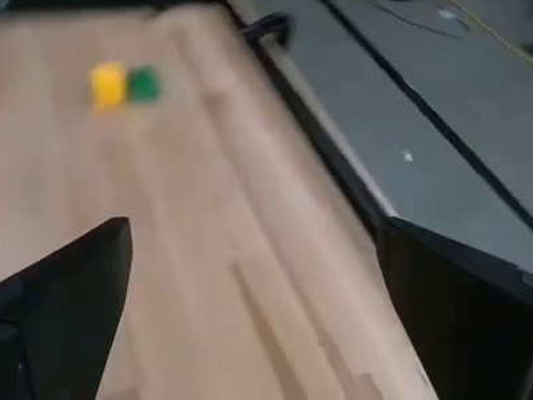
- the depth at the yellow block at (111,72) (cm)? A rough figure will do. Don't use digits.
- Forty-seven centimetres
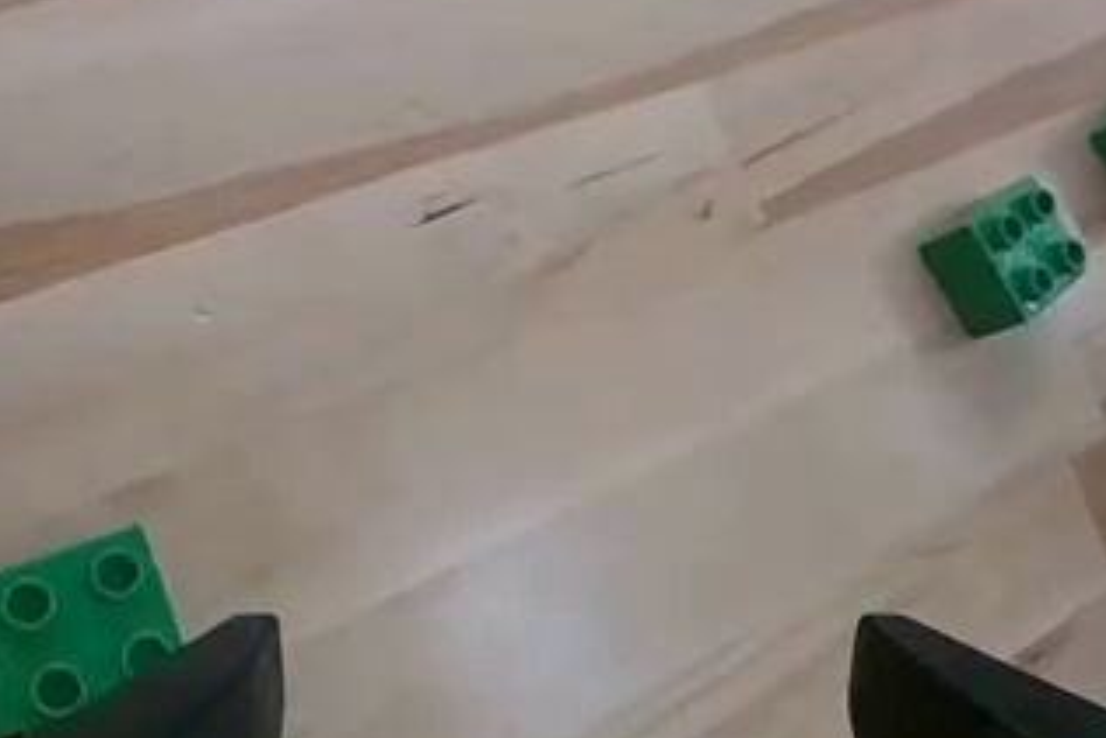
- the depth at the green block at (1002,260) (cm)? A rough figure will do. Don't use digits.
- Thirty-one centimetres
